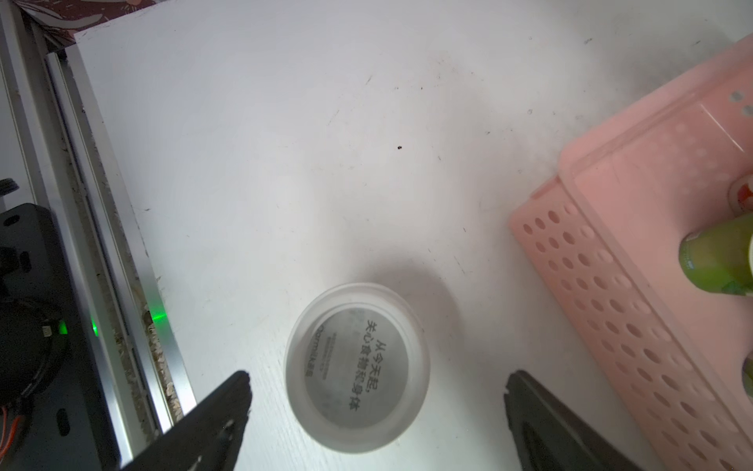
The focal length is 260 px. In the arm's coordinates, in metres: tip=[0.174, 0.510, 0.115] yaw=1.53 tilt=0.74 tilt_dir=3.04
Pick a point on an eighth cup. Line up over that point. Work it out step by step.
Eighth cup: pixel (357, 367)
Where the gripper would land: (375, 369)
Offset right in the image ≈ -0.008 m
Offset up in the image ≈ 0.001 m
Image right, in the arm's axes = (cos(yaw), sin(yaw)) = (cos(1.53), sin(1.53)) = (0.041, 0.999)
Image up, in the arm's axes = (-sin(yaw), cos(yaw)) = (-0.999, 0.041)
Move = offset right · image right + offset up · image up = -0.008 · (0.041, 0.999) + 0.001 · (-0.999, 0.041) = (-0.001, -0.008) m
New position = tip + move = (0.174, 0.510) + (-0.001, -0.008) = (0.173, 0.502) m
Length of the move = √((-0.001)² + (-0.008)²) = 0.008 m
Lined up before moving (within 0.02 m)? 0.008 < 0.02, so yes
